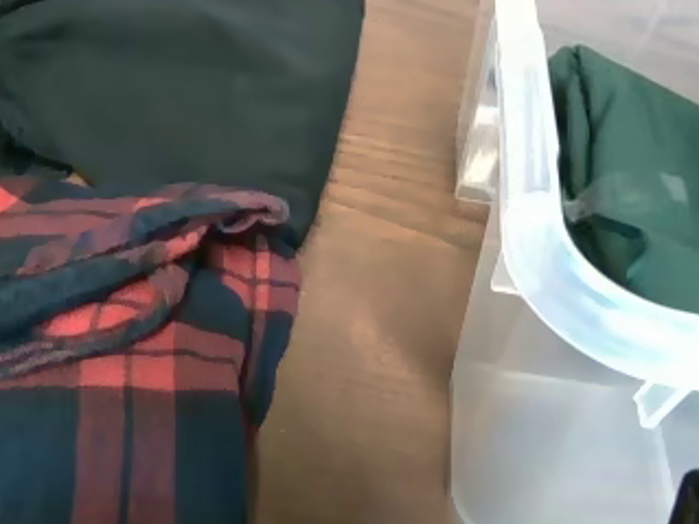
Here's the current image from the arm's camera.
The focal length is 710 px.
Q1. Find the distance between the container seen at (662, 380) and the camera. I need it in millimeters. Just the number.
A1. 114

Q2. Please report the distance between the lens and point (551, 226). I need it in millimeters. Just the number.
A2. 125

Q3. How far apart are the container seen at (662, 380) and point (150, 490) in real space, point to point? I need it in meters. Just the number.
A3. 0.141

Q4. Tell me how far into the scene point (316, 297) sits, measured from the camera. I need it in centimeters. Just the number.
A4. 29.3

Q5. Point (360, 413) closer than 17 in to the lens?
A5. Yes

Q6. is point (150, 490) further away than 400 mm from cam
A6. No

